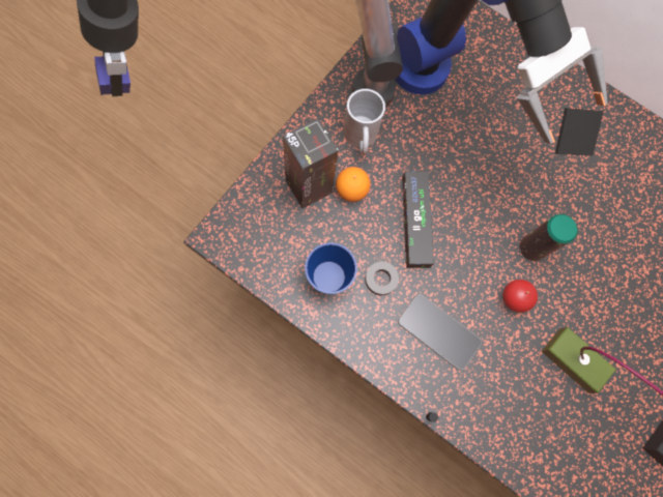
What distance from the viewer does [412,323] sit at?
1.018 m

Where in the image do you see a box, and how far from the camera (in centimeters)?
(310, 163), 88.6 centimeters

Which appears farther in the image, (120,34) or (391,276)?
(391,276)

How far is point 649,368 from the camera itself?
1.028 m

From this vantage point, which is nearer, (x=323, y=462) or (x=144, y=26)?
(x=323, y=462)

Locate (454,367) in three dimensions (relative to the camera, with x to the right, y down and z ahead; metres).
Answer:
(0.220, 0.213, 1.008)

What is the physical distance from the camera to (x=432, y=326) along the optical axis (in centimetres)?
101.8

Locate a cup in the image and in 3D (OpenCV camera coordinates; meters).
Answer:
(330, 268), at (-0.001, 0.037, 1.040)

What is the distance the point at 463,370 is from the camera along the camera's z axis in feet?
3.311

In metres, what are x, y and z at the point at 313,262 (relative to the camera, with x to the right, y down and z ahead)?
(-0.032, 0.025, 1.003)

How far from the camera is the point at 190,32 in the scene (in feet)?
6.596

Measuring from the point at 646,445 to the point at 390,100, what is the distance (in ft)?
2.574

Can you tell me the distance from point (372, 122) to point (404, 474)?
1.119m

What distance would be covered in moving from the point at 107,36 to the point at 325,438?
4.179 ft

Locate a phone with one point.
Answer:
(439, 331)

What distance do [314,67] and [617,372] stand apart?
1.433 meters

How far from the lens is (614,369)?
3.237 ft

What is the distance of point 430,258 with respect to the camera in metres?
1.024

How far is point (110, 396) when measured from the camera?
5.505 feet

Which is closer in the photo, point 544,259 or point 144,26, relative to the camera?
point 544,259
